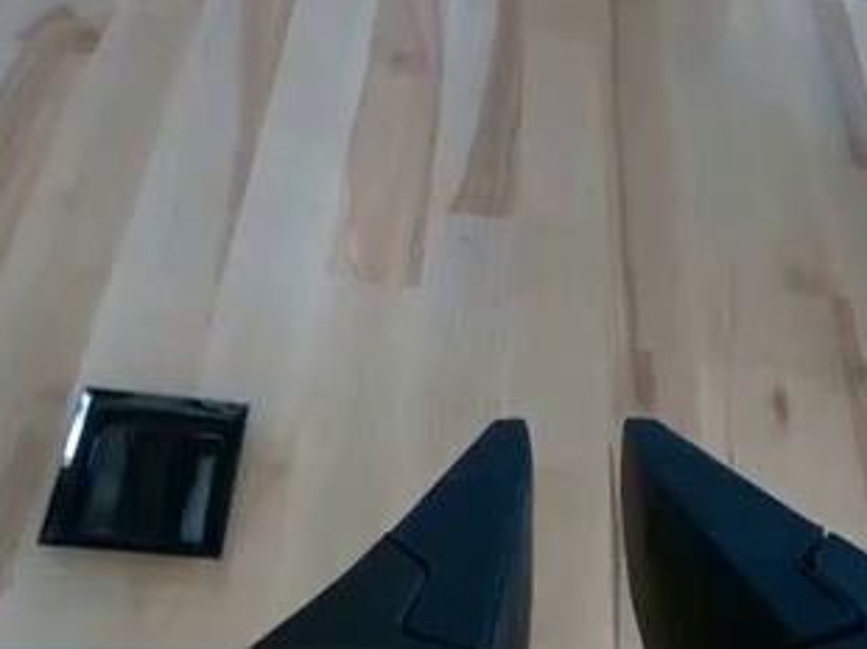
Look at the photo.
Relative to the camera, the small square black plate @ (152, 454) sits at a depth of 341 millimeters.
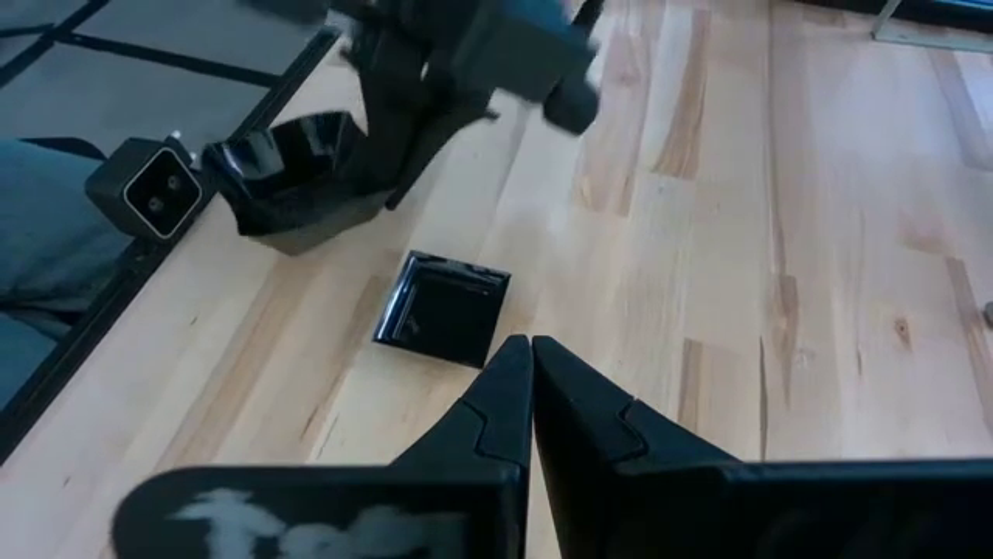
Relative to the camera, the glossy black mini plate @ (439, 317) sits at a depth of 283 millimeters.
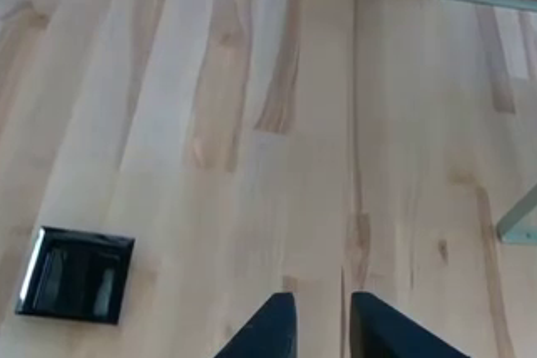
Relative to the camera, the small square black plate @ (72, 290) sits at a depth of 349 millimeters.
